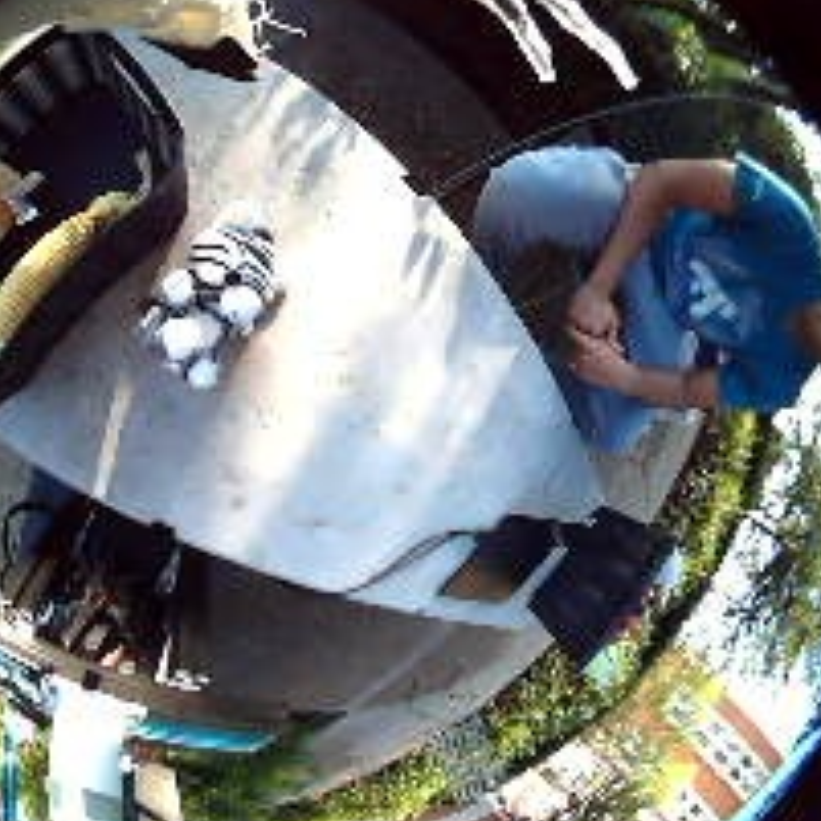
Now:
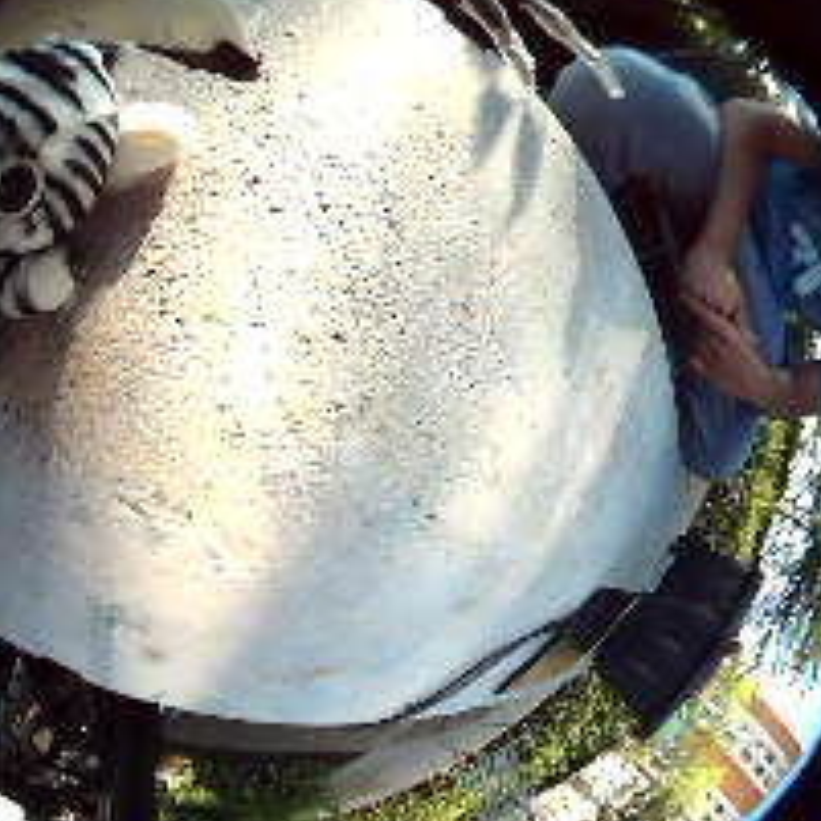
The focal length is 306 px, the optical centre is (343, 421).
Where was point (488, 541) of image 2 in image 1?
[409, 451]
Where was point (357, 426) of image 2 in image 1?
[345, 384]
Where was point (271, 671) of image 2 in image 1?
[296, 518]
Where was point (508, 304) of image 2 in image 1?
[412, 337]
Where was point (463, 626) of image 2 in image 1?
[401, 506]
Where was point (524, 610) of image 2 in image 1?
[441, 505]
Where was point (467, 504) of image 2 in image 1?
[395, 426]
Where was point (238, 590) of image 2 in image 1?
[291, 455]
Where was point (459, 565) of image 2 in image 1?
[393, 459]
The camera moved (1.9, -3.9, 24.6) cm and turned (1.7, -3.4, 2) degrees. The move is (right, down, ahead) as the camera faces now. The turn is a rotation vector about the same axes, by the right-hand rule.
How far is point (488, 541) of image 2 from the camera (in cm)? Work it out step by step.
Same point in image 1: (409, 451)
Lens distortion: too large to triangulate
Estimated depth ≈ 20.9 cm
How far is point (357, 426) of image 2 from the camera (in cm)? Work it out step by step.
Same point in image 1: (345, 384)
Lens distortion: small
Without the rotation = (345, 384) rotated by (-1.7, 3.4, -2) degrees = (362, 393)
Shift in y = 393 − 426 = -33 px
Pixels from centre = 393 − 421 = -28 px
Depth = (focal length × move down − pixels from centre × move ahead) / shift = (306 × (-3.9) − (-28) × 24.6) / (-33) = (-1193.4 − (-688.8)) / (-33) = -504.6 / (-33) = 15.3 cm
